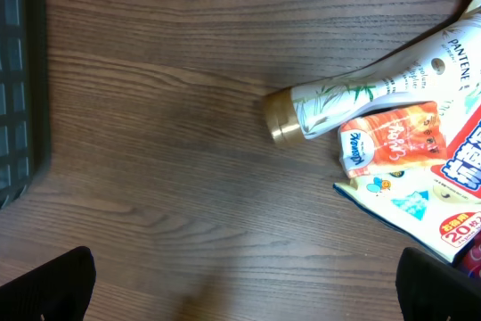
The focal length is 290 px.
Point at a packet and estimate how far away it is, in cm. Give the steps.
Location: (393, 142)
Edges: (386, 112), (396, 170)
Size in the image = √((396 - 386)² + (170 - 112)²) = 59 px
Physical size ≈ 4.8 cm
Distance = focal length × physical size / size in the image = 290 × 4.8 / 59 = 23.6 cm
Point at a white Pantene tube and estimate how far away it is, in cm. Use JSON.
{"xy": [466, 62], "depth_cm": 19.9}
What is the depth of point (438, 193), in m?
0.24
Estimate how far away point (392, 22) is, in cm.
24.4
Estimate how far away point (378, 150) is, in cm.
23.7
